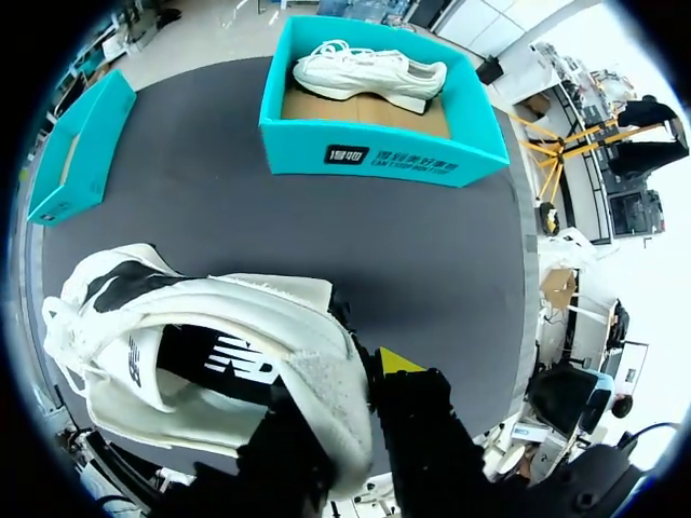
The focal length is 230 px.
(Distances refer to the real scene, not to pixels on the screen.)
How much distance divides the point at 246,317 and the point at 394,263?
31.9 cm

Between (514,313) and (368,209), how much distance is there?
1.434 feet

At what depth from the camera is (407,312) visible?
383 mm

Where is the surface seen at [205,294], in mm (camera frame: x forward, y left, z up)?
(78, 66, -12)

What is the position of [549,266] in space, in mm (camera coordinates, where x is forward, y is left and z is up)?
(1596, -1741, -4)

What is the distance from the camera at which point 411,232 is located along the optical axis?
387 millimetres

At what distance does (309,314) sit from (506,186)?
1.936 feet

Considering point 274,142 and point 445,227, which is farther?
point 445,227

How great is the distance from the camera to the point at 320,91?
316mm

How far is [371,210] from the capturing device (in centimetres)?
36.9

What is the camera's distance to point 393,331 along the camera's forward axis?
37.5cm

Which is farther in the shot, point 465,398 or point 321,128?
point 465,398

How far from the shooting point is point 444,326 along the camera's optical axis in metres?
0.40

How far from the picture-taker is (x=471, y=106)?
1.094ft

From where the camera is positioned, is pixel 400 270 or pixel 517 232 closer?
pixel 400 270

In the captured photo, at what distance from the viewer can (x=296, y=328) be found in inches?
3.07

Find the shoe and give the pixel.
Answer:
(216, 345)

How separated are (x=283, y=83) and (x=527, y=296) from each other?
0.73 m
